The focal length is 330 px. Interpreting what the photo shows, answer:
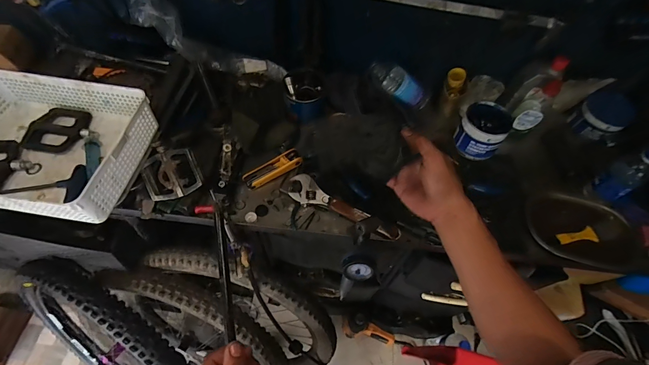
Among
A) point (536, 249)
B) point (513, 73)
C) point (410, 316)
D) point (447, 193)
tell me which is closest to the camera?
point (447, 193)

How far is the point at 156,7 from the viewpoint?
66.8 centimetres

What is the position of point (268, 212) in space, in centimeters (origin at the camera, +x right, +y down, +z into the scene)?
(-11.7, 6.1, 67.8)

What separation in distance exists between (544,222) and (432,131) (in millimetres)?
310

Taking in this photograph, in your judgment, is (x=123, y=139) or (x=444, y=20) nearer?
(x=123, y=139)

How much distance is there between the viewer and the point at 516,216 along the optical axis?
0.685 m

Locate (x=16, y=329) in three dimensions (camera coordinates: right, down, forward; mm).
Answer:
(-1179, 564, 1249)

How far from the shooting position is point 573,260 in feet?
2.045

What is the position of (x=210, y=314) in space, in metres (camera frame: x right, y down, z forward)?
(-0.271, 0.314, 0.779)

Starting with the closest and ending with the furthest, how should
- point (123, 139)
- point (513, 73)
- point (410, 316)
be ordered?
point (123, 139), point (513, 73), point (410, 316)

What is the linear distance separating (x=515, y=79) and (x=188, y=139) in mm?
754

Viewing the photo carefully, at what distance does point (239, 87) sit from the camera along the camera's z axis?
0.774 metres

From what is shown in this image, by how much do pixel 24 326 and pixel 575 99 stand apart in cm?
200.7

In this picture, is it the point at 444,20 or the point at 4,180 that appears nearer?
the point at 4,180

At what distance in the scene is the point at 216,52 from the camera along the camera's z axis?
802 millimetres

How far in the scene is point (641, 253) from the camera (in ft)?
2.152

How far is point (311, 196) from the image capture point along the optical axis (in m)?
0.662

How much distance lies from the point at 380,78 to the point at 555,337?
0.580m

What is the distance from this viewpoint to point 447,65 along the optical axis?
2.521 feet

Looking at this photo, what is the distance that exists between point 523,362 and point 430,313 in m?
0.930

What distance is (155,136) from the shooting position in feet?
2.096

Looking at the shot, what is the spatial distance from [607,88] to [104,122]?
45.03 inches

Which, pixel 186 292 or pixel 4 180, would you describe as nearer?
pixel 4 180
